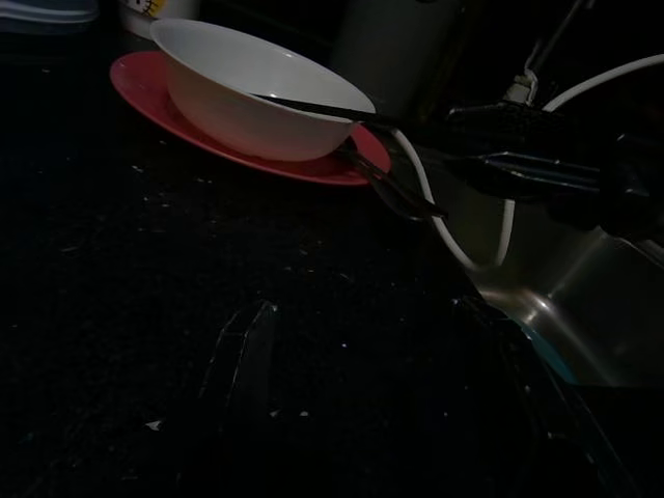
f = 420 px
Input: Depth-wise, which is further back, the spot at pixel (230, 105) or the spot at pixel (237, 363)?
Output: The spot at pixel (230, 105)
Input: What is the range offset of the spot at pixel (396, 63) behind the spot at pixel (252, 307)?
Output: Around 35.4 cm
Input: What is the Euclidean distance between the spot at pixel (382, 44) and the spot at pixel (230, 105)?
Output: Around 27.0 cm
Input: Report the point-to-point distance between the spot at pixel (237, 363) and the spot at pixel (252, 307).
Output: Around 2.9 cm
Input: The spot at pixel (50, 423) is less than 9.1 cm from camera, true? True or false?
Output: False
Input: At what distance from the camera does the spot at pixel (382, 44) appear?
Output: Around 45.0 cm
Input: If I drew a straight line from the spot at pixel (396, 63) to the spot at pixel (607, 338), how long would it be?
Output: Around 43.5 cm
